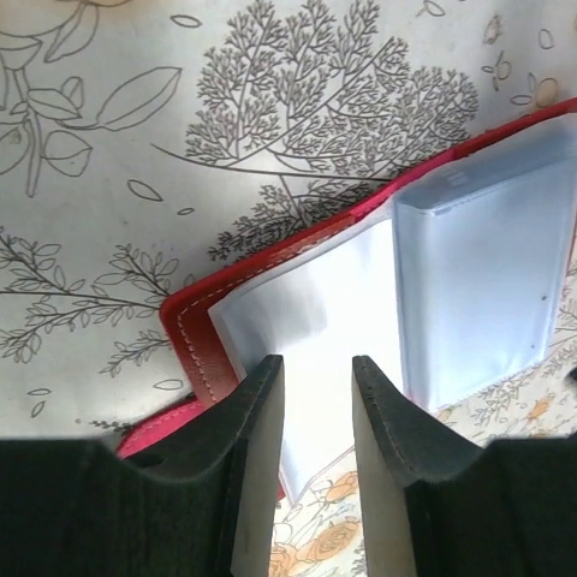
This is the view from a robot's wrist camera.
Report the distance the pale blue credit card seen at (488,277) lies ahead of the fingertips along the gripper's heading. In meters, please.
0.035
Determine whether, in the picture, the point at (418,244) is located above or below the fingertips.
above
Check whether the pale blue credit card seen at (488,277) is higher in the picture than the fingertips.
yes
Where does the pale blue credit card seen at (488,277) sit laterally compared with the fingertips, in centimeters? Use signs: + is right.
5.7
